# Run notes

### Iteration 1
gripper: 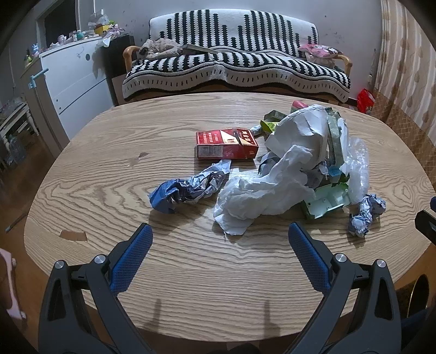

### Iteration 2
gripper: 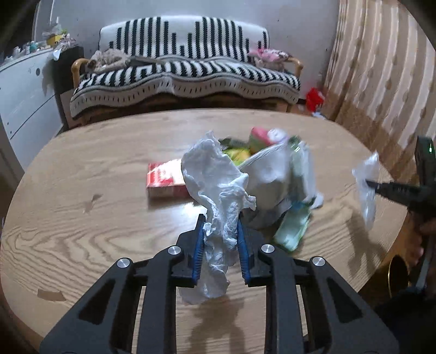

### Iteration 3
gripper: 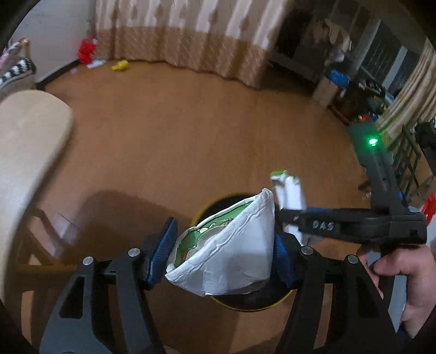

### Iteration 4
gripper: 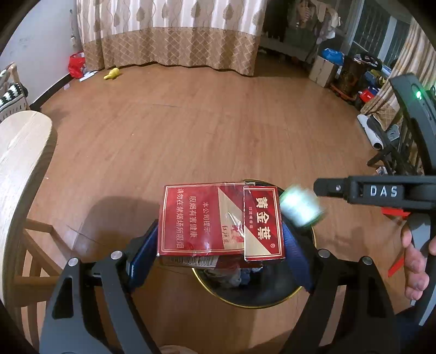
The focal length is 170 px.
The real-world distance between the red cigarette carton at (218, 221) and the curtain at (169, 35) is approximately 158 cm.
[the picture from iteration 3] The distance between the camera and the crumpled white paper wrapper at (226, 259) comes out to 8 cm.
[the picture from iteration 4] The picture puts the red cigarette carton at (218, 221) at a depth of 10 cm.
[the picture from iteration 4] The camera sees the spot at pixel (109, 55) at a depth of 112 cm.
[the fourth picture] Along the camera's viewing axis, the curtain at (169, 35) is 101 cm out.
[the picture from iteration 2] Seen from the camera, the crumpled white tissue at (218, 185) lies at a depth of 11 cm.
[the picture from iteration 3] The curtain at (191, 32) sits 101 cm from the camera.
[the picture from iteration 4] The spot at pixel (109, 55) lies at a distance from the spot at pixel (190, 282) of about 201 cm.
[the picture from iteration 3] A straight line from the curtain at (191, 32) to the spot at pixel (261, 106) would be 89 cm long.
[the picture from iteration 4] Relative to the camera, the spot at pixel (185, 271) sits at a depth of 42 cm.
